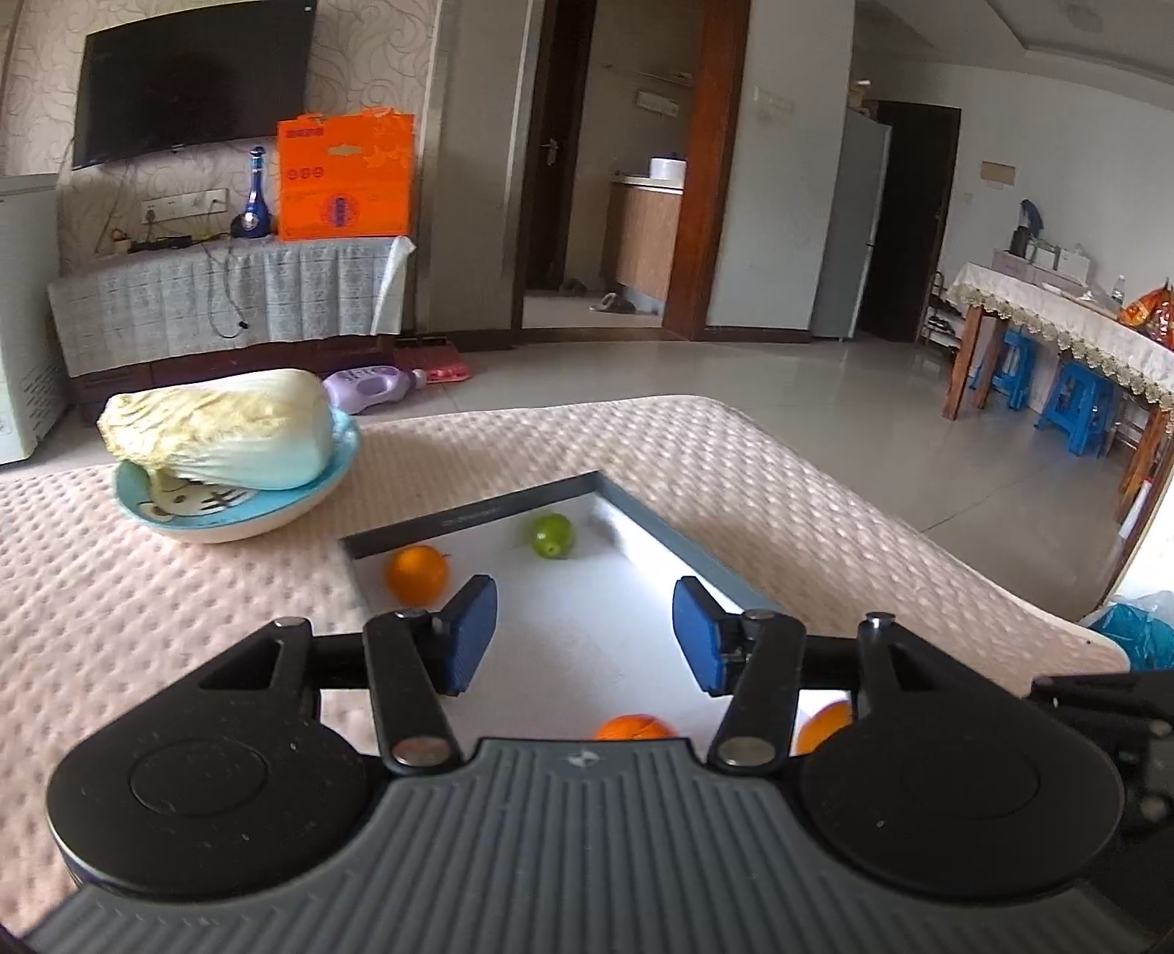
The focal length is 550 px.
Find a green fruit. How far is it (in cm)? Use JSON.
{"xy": [552, 534], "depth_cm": 32.7}
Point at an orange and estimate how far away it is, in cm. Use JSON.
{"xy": [417, 573], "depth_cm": 27.4}
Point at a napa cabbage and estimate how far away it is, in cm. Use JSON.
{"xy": [221, 430], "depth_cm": 30.8}
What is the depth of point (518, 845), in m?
0.045
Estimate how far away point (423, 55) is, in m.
1.521
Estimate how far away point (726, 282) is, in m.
2.570
